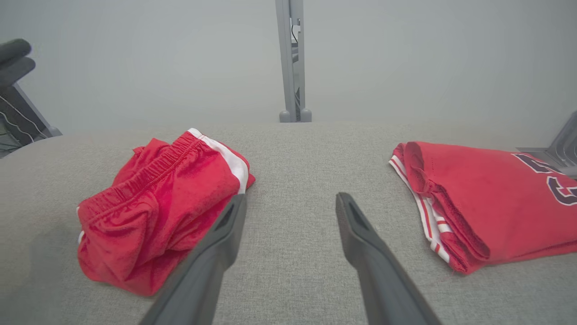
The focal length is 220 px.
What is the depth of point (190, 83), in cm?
75.2
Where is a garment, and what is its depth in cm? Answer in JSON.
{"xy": [149, 217], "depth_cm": 17.5}
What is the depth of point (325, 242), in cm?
23.2
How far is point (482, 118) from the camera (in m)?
0.796
